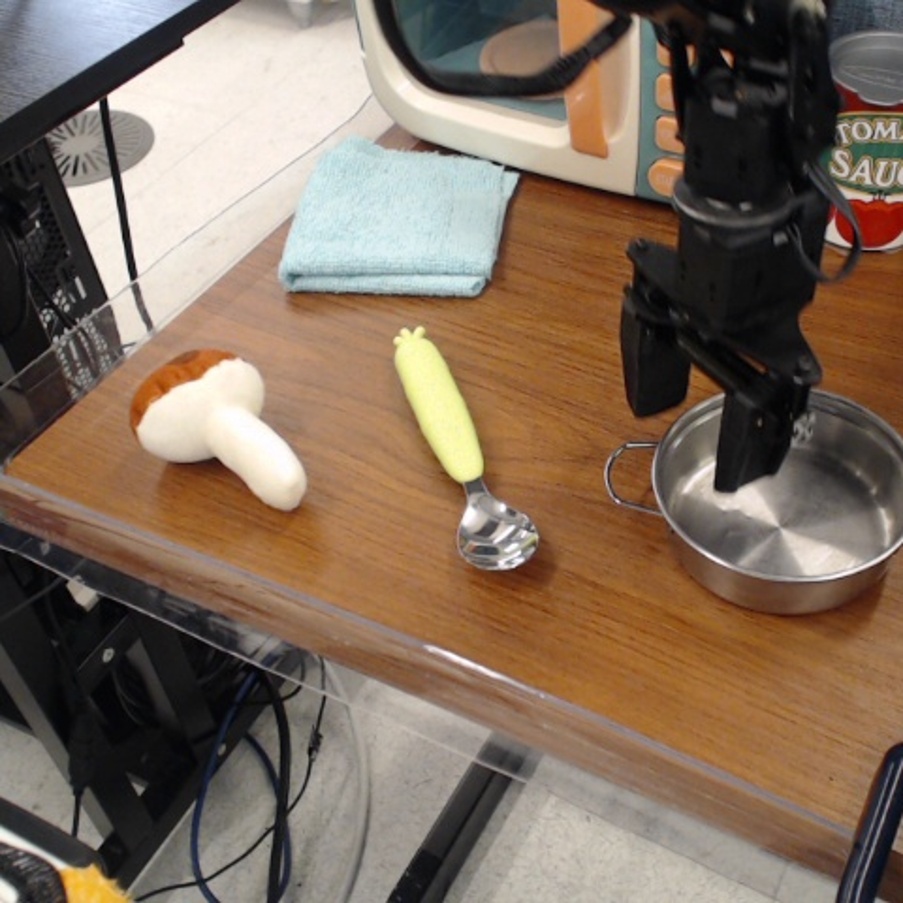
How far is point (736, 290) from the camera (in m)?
0.39
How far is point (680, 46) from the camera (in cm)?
35.6
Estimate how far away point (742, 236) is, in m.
0.38
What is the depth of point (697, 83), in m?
0.38
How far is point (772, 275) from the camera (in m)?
0.40
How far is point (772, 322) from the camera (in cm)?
40.5
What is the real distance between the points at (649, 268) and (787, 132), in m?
0.09
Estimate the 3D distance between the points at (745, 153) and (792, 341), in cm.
6.8
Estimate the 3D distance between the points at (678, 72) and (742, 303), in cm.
8.2
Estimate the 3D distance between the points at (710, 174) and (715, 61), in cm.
4.2
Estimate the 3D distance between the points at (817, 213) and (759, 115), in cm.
5.4
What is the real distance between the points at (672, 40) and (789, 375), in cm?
11.4
